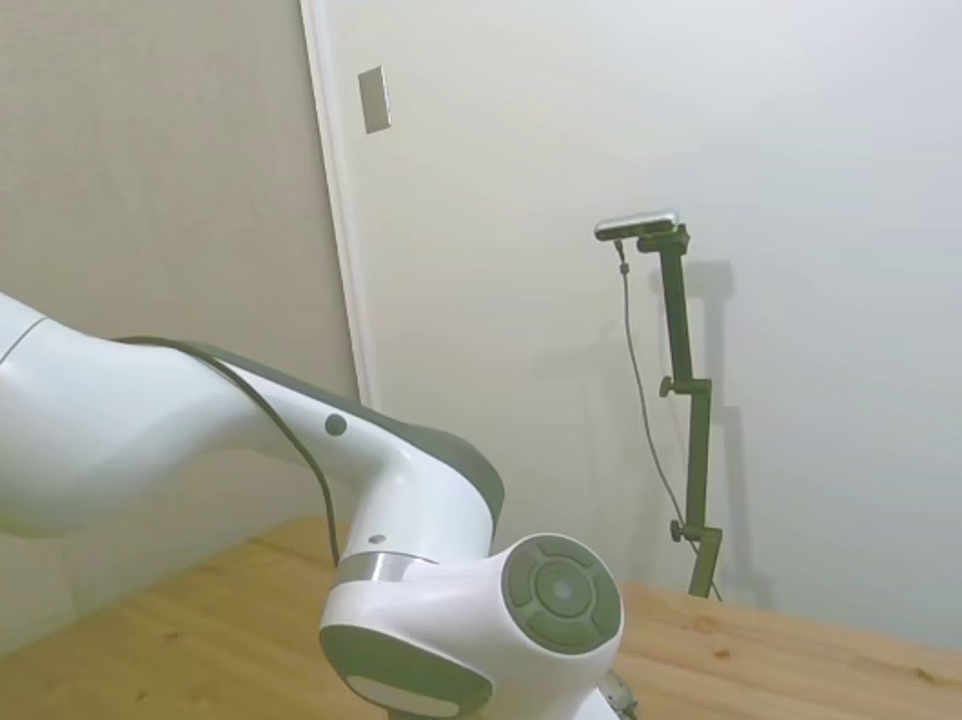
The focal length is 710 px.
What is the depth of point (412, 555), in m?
0.424
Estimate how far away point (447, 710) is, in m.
0.423
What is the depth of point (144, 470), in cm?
36.0
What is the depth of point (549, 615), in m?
0.372
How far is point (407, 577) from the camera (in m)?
0.412
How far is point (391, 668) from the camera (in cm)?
39.9
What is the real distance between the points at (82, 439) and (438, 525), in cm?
20.8
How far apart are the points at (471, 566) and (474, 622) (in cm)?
3.2
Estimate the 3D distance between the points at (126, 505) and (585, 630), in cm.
24.8
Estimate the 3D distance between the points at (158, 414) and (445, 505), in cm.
18.2
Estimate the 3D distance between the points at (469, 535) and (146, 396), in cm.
21.0
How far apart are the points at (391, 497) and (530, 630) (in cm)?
12.9
